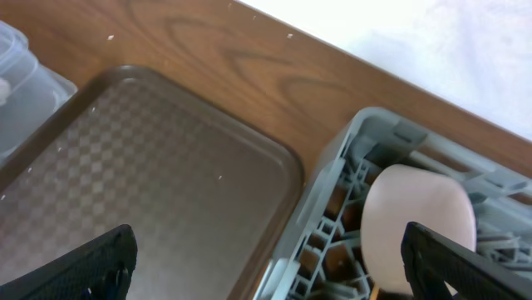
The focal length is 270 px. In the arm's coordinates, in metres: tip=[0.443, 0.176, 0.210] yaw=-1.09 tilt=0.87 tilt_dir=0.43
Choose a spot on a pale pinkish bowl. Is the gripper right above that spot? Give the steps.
Pale pinkish bowl: pixel (420, 212)
Where the gripper would land: (250, 266)
Offset right in the picture ≈ 0.132 m
Offset up in the picture ≈ 0.038 m
Picture right, in the arm's axes = (cos(yaw), sin(yaw)) = (cos(-1.09), sin(-1.09)) = (0.462, -0.887)
Picture up, in the arm's axes = (-sin(yaw), cos(yaw)) = (0.887, 0.462)
Move = offset right * picture right + offset up * picture up = 0.132 * (0.462, -0.887) + 0.038 * (0.887, 0.462) = (0.095, -0.100) m
Target = tip + move = (0.443, 0.176) + (0.095, -0.100) = (0.538, 0.076) m
Distance to move = sqrt(0.095^2 + (-0.100)^2) = 0.138 m
Lined up (within 0.02 m)? 0.138 >= 0.02, so no
